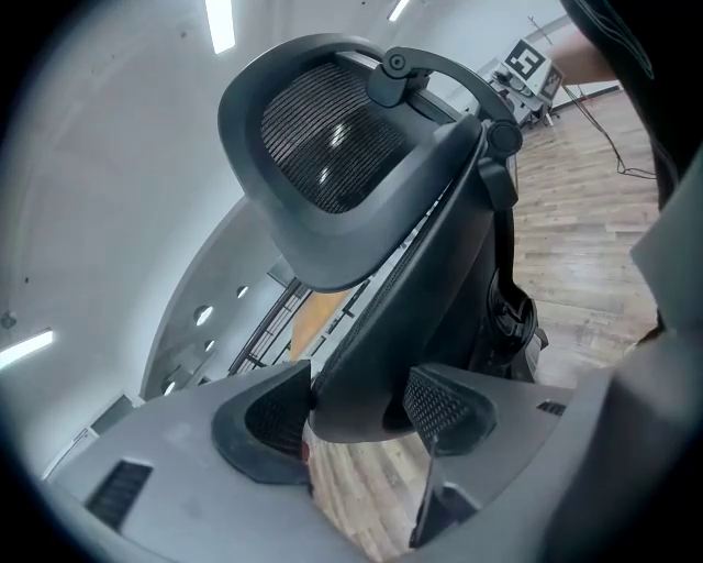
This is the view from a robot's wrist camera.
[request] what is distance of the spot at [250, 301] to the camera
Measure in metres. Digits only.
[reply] 6.66
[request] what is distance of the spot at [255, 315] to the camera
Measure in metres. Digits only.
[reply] 6.70
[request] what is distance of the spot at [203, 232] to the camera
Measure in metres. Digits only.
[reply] 1.52
